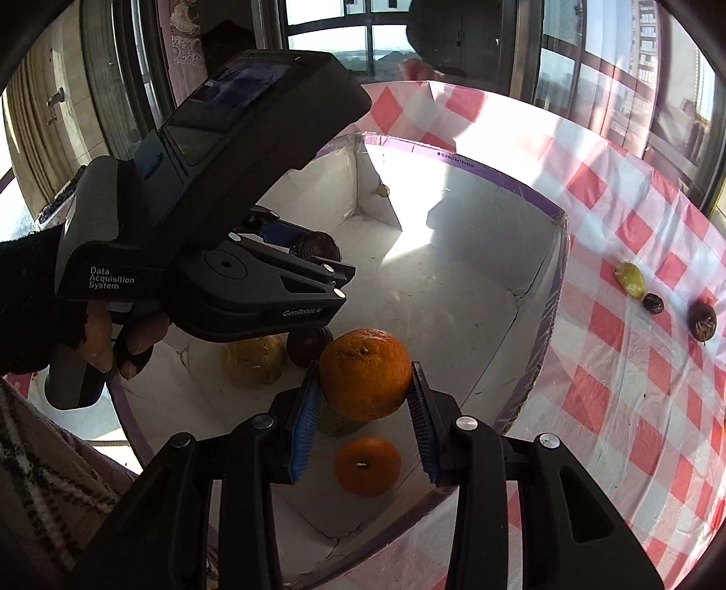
Input: I'd like the distance from the camera to the tan round fruit located at column 252, row 361. [metres] Digits only.
Output: 0.215
Input: Report the depth value at the greenish fruit located at column 336, row 422. [metres] Digits only.
Output: 0.188
Input: Please report the distance between the lens and the orange located at column 365, row 372. [metres] Digits only.
Output: 0.099
Input: Is it the case that the point at column 580, row 281 is closer to the camera than the point at column 319, row 287? Reply YES or NO.
Output: NO
Input: Depth estimate for the point at column 443, row 312, please. [metres] Digits only.
Output: 0.266
